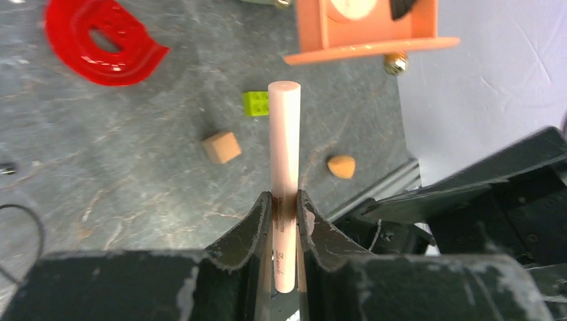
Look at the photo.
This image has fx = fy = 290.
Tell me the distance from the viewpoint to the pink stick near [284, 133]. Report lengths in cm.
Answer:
11.7
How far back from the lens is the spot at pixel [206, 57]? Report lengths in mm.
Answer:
356
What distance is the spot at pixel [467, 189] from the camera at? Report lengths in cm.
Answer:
17.2
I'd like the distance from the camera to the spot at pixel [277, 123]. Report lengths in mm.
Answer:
116
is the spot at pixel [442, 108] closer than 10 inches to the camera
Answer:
No.
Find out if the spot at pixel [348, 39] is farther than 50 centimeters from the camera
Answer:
No.
